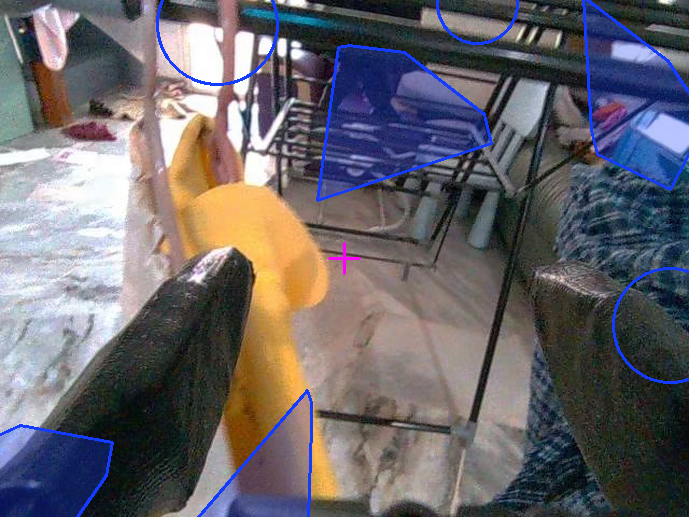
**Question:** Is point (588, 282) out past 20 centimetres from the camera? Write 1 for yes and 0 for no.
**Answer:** 0

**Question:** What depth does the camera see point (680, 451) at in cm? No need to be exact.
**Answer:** Approximately 6 centimetres

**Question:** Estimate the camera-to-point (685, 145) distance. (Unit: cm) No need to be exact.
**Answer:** Approximately 89 centimetres

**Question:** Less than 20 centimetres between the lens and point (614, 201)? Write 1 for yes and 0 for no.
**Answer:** 0

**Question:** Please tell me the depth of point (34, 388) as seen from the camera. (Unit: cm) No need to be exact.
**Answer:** Approximately 90 centimetres

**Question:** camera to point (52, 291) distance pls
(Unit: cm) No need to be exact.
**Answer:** Approximately 111 centimetres

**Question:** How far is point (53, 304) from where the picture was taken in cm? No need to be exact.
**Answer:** Approximately 108 centimetres

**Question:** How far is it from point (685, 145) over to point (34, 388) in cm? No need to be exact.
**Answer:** Approximately 143 centimetres

